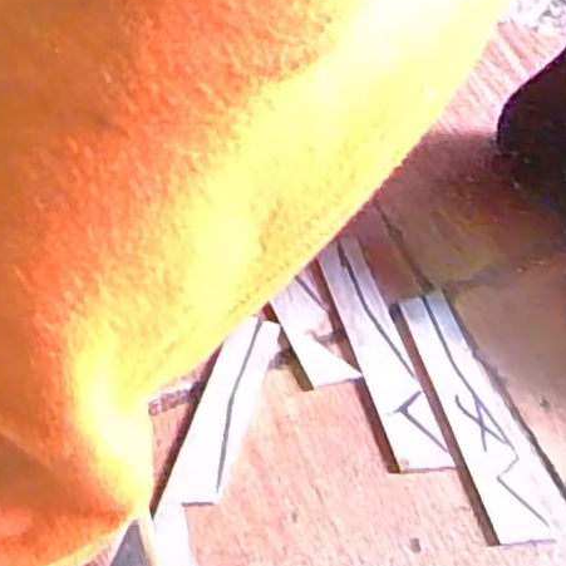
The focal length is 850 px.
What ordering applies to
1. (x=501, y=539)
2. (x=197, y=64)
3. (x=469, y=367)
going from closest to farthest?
1. (x=197, y=64)
2. (x=501, y=539)
3. (x=469, y=367)

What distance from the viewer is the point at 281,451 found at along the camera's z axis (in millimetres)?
400

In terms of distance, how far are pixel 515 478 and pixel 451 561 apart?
48 millimetres

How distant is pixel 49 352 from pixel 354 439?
28.3cm

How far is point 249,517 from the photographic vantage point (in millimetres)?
385

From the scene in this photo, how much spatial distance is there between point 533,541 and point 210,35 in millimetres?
332

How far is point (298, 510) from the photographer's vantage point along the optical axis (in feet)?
1.261

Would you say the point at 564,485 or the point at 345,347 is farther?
the point at 345,347

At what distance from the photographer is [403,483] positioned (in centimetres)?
38.9

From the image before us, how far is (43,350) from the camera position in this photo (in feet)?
0.442

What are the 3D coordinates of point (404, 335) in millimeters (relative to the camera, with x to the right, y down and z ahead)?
(61, 27, 427)

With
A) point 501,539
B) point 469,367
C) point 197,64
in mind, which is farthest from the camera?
point 469,367

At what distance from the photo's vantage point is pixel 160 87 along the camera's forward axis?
0.330 feet

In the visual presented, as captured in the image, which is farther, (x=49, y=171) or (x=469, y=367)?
(x=469, y=367)

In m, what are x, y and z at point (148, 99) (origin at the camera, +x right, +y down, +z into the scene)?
(-0.016, -0.022, 0.102)

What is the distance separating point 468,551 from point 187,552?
123 millimetres

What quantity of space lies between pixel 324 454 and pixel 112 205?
0.301 meters

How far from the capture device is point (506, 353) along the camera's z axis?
1.394 ft

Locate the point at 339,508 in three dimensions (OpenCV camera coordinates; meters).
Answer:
(0.025, 0.102, 0.385)

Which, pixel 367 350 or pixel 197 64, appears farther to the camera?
pixel 367 350

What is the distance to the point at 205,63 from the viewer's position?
99 millimetres

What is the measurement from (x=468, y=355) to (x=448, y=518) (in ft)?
0.267

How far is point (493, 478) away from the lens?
38.6 centimetres
